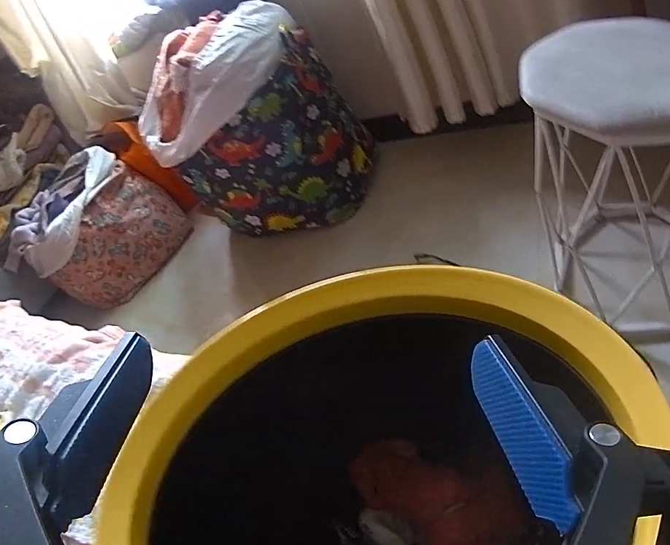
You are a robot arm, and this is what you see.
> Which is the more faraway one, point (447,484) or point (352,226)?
point (352,226)
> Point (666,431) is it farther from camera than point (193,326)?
no
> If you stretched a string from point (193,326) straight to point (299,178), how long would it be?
0.491 m
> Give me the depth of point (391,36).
0.962 m
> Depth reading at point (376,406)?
0.296 m
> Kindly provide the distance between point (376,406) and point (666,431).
0.193 m
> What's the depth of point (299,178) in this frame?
1.108 m
